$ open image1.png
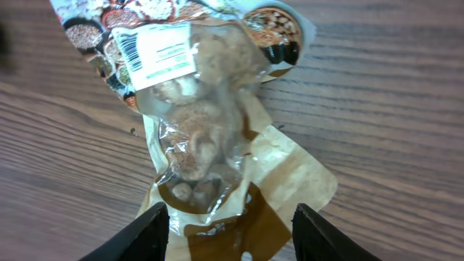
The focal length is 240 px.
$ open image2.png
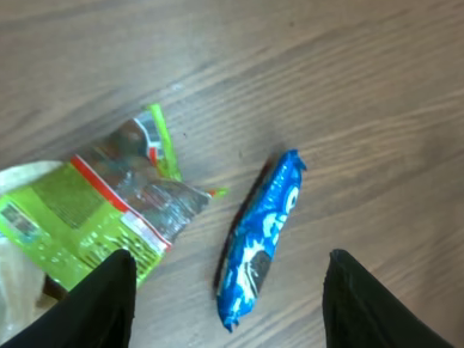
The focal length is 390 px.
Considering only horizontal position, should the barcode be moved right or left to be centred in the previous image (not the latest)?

right

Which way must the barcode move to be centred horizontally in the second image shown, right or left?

right

